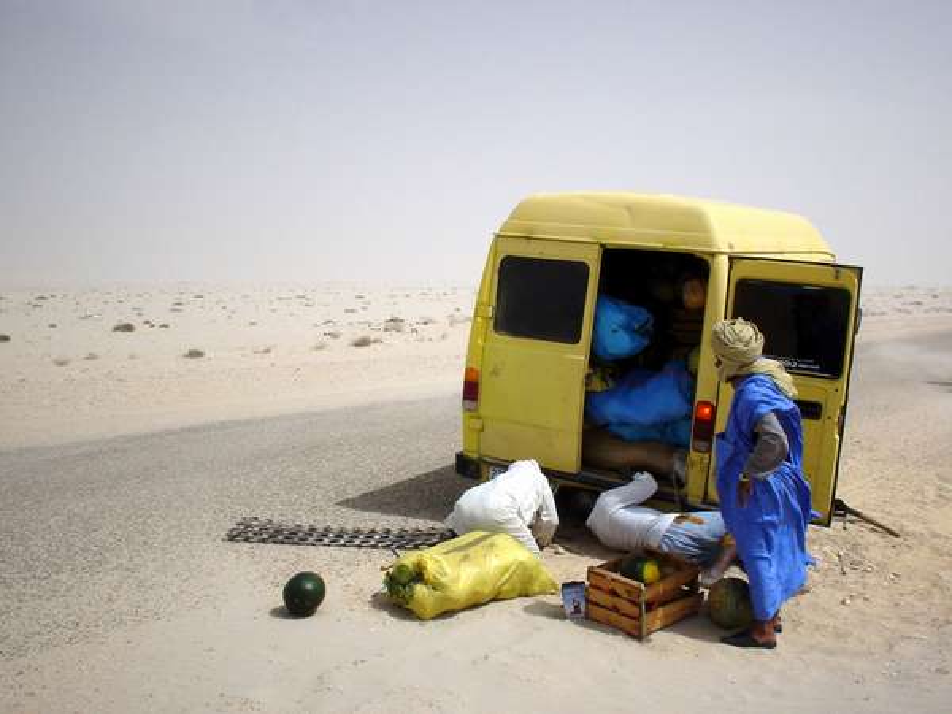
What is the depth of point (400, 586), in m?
5.51
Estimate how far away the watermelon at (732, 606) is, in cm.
546.9
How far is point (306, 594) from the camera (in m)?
5.46
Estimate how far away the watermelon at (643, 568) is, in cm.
560.5
